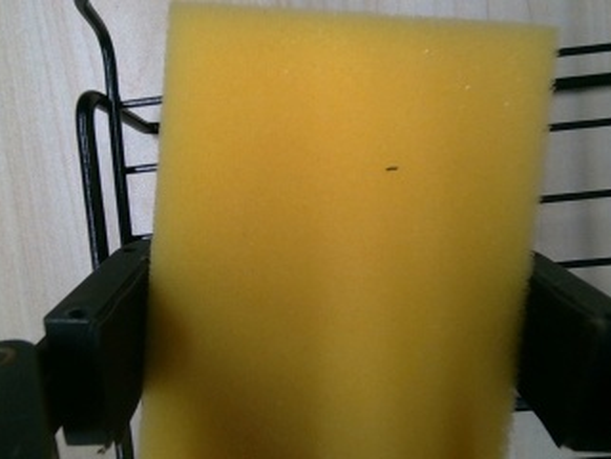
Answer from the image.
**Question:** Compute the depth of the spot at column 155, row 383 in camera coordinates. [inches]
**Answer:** around 2.6 inches

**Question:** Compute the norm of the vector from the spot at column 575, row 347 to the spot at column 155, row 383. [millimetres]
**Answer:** around 67 millimetres

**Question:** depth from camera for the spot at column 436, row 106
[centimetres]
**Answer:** around 7.3 centimetres

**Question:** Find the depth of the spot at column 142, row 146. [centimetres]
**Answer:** around 14.1 centimetres

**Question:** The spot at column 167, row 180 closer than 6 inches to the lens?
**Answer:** yes

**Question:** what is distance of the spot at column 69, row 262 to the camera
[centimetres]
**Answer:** around 14.3 centimetres

